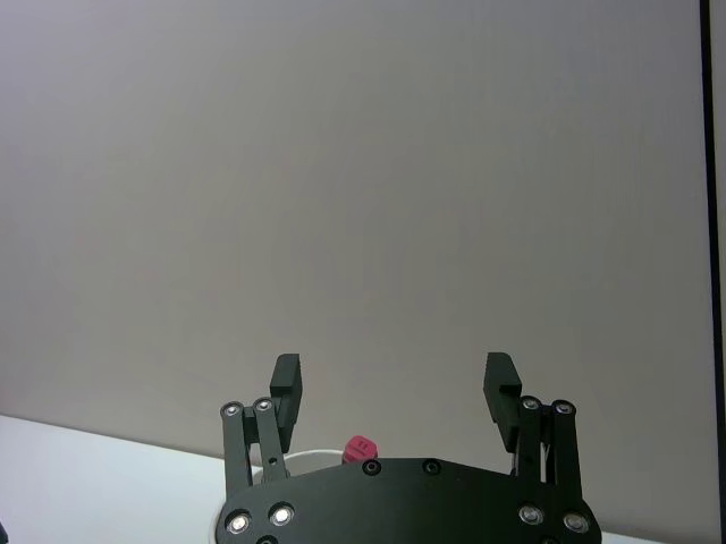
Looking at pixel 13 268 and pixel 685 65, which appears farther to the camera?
pixel 13 268

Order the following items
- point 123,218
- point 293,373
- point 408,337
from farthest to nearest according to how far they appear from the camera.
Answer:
point 123,218 → point 408,337 → point 293,373

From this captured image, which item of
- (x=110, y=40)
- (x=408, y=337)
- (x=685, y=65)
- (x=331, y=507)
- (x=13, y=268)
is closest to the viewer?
(x=331, y=507)

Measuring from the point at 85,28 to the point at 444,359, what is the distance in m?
0.45

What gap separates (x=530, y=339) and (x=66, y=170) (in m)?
0.51

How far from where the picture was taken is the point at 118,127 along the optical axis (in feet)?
1.43

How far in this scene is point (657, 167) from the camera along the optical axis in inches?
9.62

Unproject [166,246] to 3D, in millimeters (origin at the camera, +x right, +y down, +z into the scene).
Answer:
(-200, -26, 445)

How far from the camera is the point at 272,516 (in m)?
0.11

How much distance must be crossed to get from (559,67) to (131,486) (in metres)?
0.54

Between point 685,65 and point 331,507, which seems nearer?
point 331,507

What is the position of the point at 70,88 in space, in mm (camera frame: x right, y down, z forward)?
(-303, -189, 454)

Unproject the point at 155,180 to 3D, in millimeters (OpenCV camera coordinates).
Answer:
(-203, -89, 429)

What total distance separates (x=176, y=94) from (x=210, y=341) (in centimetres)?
23.6

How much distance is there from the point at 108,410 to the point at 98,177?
0.31m

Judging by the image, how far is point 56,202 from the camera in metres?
0.52

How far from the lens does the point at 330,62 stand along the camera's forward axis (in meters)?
0.32

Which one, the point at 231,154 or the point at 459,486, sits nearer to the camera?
the point at 459,486

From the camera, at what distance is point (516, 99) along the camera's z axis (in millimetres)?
267

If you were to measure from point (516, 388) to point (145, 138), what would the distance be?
1.342 feet

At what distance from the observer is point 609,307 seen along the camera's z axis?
275mm

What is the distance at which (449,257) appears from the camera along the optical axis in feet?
1.03

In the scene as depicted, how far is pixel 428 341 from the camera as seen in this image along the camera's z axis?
33.9cm
